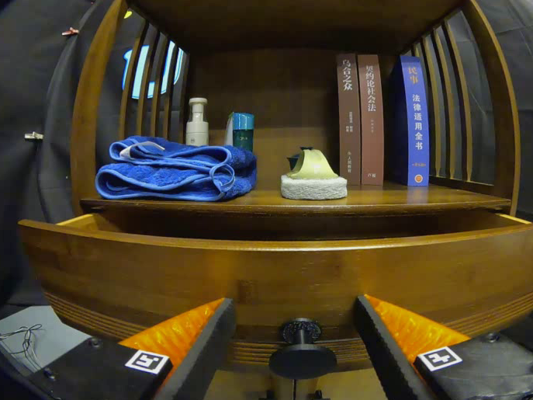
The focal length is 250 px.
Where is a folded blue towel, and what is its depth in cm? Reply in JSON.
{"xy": [177, 170], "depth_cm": 25.7}
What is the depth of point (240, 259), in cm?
13.7
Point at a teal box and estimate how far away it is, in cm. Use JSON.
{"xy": [240, 130], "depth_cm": 44.9}
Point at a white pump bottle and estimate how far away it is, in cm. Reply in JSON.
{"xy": [196, 123], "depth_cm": 44.8}
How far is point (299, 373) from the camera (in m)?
0.11
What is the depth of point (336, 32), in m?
0.43
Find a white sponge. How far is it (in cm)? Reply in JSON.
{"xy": [313, 178], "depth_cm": 27.8}
